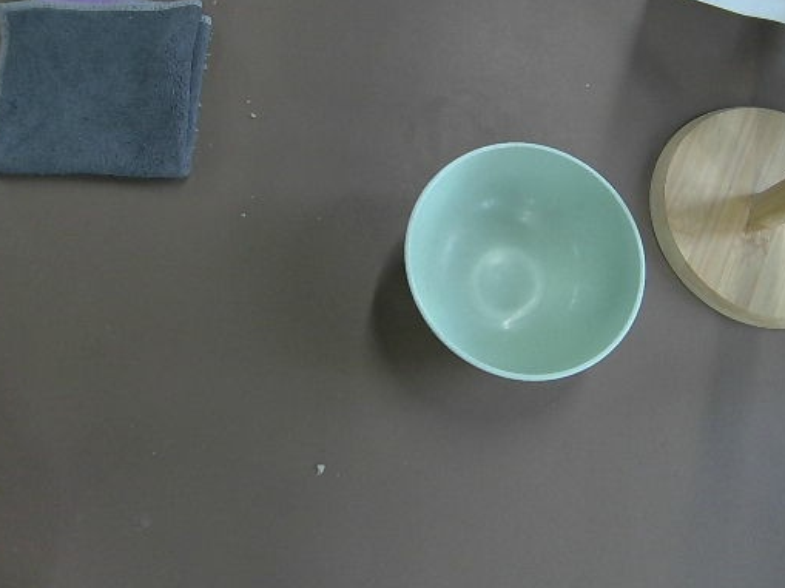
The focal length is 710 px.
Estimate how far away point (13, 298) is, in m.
0.41
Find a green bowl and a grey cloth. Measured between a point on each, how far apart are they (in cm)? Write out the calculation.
Green bowl: pixel (525, 247), depth: about 43.8 cm
Grey cloth: pixel (99, 71), depth: about 45.2 cm
Difference across the image: about 28.9 cm
Depth difference = 45.2 - 43.8 = 1.4 cm
Total distance = sqrt(difference across the image^2 + depth difference^2) = sqrt(28.9^2 + 1.4^2) = 28.9 cm
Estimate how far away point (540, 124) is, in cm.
48.0
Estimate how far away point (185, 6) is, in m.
0.47
